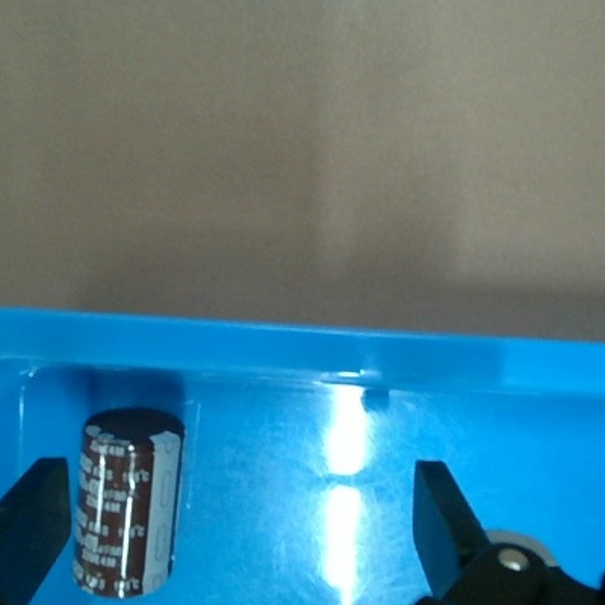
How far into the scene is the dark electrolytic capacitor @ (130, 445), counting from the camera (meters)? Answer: Looks like 0.161 m.
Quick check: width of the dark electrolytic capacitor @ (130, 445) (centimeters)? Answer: Approximately 2.7 cm.
